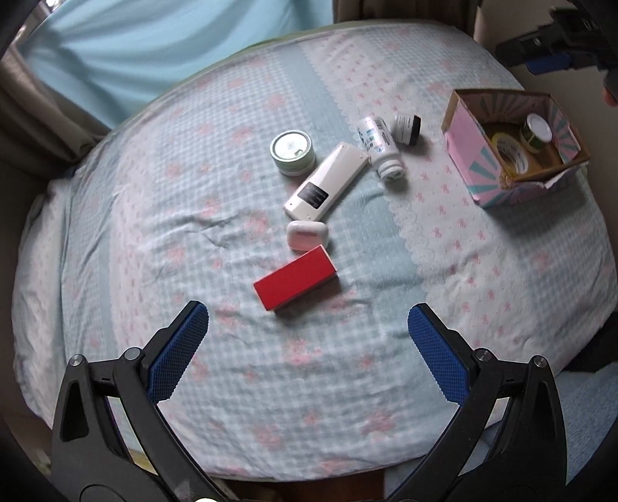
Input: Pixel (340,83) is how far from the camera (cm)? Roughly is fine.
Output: 44
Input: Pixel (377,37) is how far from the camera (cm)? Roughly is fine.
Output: 47
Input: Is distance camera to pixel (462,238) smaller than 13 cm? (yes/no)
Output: no
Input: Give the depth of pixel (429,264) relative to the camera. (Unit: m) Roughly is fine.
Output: 0.31
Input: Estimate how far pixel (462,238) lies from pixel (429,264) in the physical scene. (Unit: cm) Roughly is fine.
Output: 7
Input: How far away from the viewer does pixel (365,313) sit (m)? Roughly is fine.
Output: 0.31
